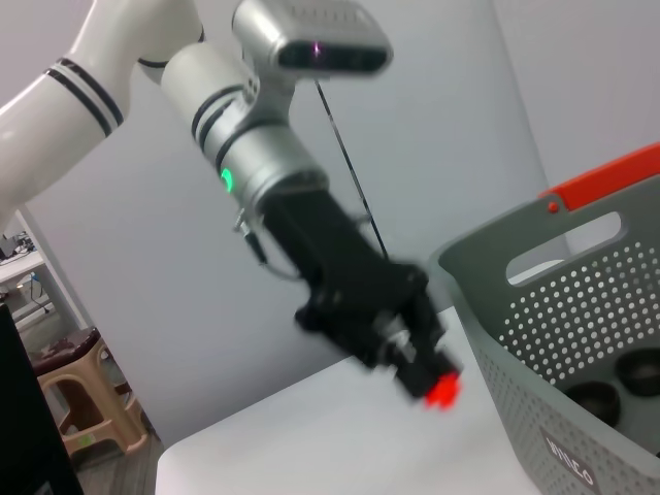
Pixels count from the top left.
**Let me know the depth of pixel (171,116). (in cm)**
75.1 cm.

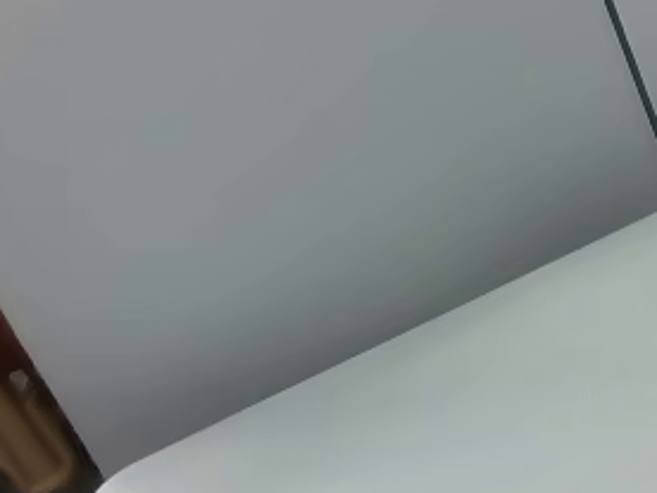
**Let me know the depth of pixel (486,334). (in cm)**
74.6 cm.

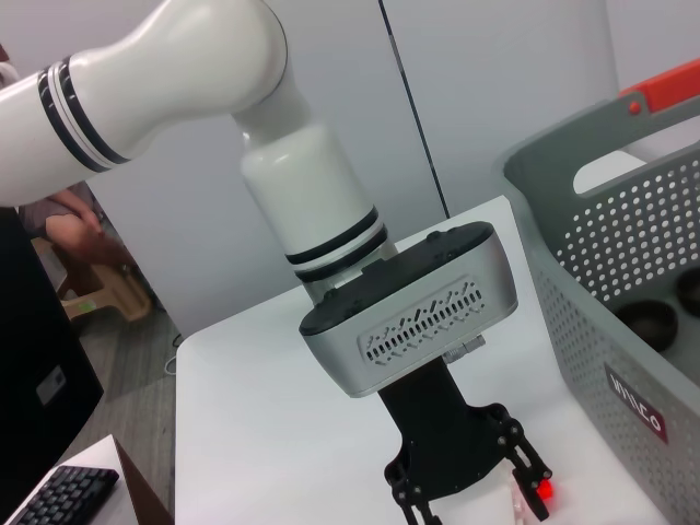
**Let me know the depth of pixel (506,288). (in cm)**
34.6 cm.

